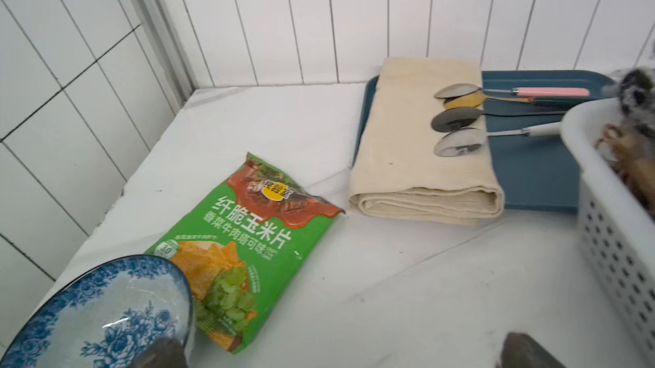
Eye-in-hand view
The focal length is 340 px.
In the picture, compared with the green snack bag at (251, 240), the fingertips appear lower.
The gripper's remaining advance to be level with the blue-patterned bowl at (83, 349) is 9.7 centimeters.
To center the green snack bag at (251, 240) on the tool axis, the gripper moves 6.3 centimeters to the left and 11.2 centimeters down.
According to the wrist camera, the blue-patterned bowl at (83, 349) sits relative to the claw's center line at 14.2 centimeters down.
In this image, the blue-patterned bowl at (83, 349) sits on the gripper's left.
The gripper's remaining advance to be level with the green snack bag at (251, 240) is 17.3 centimeters.
